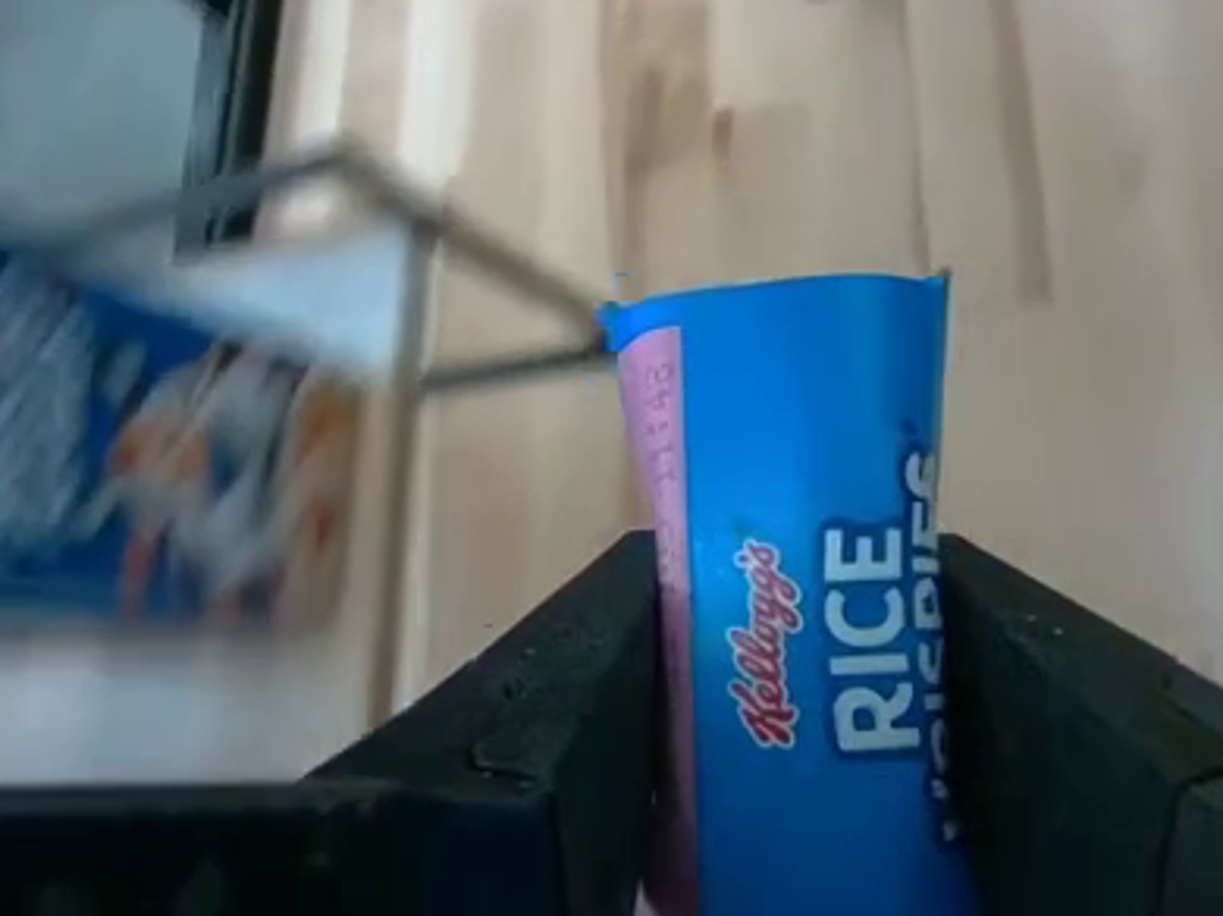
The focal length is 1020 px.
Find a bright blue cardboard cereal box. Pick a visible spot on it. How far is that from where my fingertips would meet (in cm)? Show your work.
Where the fingertips would meet: at (796, 576), depth ≈ 11.0 cm
Bright blue cardboard cereal box: at (7, 440), depth ≈ 19.9 cm
Ahead = object depth − fingertip depth = 19.9 − 11.0 = 8.9 cm
Right of the fingertips ≈ -14.7 cm
Down from the fingertips ≈ -1.1 cm
Straight-line distance = √(ahead² + right² + down²) = √(8.9² + (-14.7)² + (-1.1)²) = 17.2 cm
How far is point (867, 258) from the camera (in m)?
0.401
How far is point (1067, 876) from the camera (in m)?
0.071
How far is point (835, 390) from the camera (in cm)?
8.6
